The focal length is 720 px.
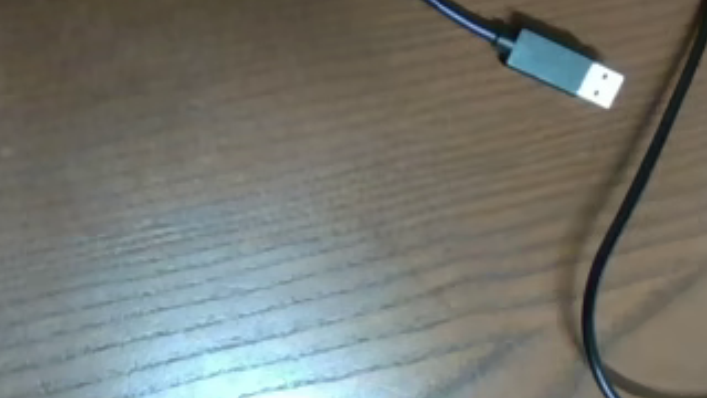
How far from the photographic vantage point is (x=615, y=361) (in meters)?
0.257

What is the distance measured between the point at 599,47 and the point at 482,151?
56 mm

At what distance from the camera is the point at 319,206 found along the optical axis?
0.222 metres

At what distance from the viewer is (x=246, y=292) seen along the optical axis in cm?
21.9

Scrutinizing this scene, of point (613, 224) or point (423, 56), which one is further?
point (613, 224)

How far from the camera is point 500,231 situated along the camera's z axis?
23.9 centimetres

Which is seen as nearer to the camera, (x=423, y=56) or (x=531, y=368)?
(x=423, y=56)

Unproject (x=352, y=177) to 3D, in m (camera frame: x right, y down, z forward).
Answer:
(0.000, -0.006, 0.224)

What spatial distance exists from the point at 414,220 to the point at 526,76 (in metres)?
0.061

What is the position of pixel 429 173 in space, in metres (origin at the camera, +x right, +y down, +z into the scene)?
(0.025, -0.008, 0.230)

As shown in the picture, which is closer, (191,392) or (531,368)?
(191,392)

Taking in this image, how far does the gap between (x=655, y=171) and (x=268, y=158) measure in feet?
0.457

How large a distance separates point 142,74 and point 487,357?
0.460 feet

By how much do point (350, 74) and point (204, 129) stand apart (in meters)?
0.045

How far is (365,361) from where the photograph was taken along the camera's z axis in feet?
0.760

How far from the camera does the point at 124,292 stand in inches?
8.31

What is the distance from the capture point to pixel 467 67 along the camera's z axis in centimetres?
22.9

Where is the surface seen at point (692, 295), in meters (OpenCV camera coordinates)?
(0.132, 0.037, 0.263)

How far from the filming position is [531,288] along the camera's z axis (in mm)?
244

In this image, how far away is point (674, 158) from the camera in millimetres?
253

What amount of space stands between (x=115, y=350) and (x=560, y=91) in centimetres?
16.0
